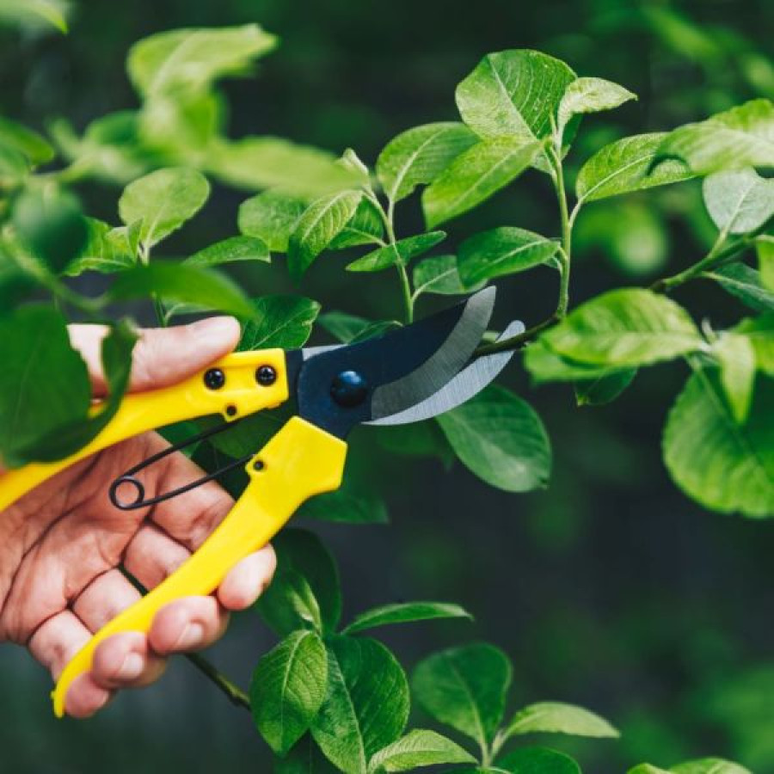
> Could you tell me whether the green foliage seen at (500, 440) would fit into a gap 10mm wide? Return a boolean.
False
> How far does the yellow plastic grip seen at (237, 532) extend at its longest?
121mm
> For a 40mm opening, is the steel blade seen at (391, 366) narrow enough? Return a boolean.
True
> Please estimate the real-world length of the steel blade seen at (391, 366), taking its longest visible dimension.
69mm
